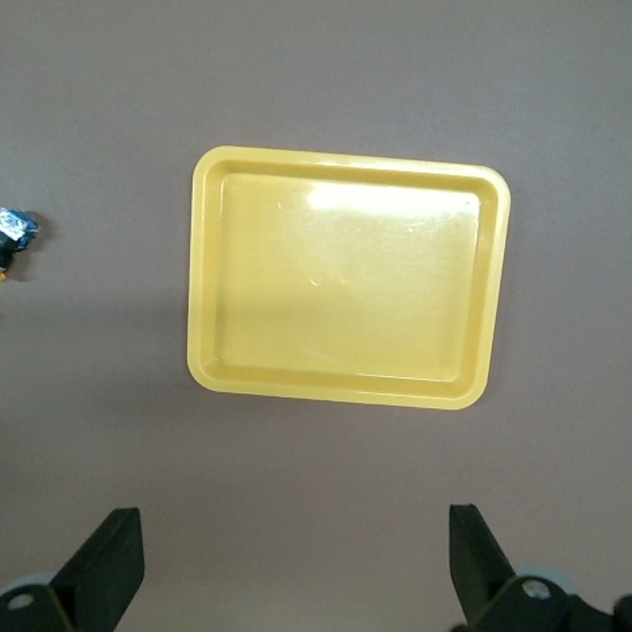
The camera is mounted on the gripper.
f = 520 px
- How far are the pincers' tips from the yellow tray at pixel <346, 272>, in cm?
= 44.0
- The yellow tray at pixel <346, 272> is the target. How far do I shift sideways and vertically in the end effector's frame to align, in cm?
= right 3.3 / up 6.9
